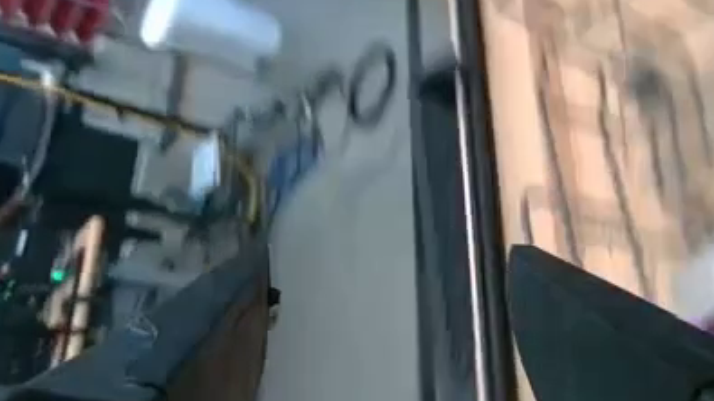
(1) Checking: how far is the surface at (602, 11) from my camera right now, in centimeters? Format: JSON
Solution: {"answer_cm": 48.6}
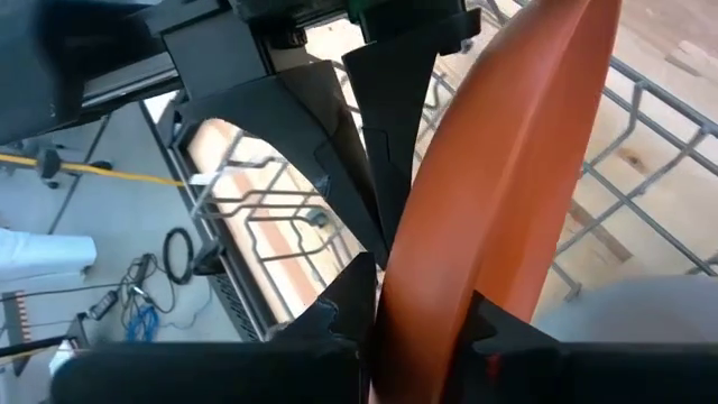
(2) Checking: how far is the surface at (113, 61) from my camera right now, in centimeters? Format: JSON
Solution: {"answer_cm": 10.8}
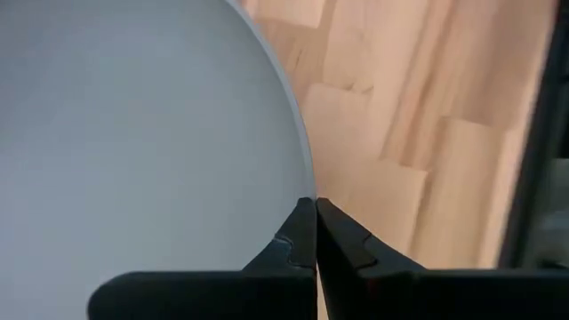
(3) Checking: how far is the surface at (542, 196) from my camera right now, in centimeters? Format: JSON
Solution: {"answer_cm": 17.8}
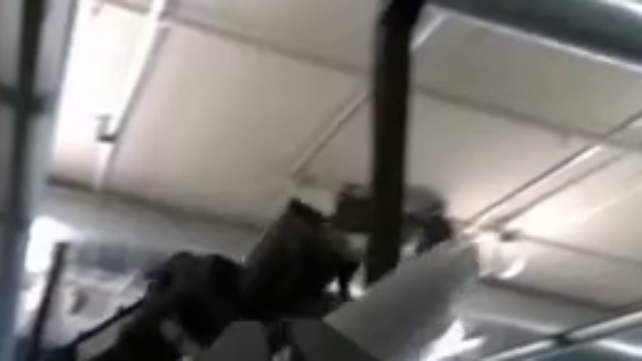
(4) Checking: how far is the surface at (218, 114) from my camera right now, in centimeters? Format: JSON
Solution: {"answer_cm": 289.2}
